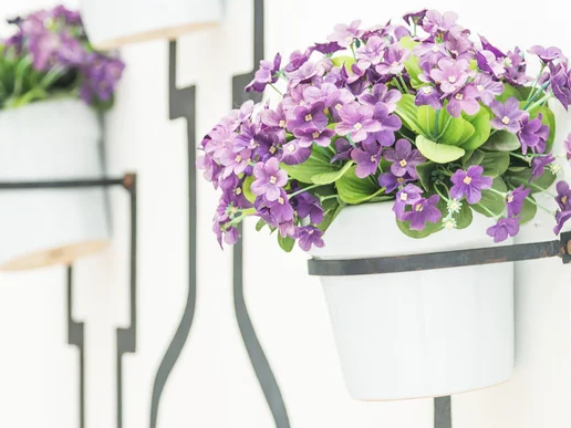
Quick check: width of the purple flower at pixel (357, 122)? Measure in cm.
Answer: 2.6 centimeters
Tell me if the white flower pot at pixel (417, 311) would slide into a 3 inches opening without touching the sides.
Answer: no
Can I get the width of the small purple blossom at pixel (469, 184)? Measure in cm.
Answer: 2.7 centimeters
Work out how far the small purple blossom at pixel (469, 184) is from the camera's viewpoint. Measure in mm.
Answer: 809 millimeters
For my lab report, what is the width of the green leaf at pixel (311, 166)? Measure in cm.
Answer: 2.4 centimeters
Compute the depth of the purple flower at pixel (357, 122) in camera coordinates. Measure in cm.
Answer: 80.9 centimeters
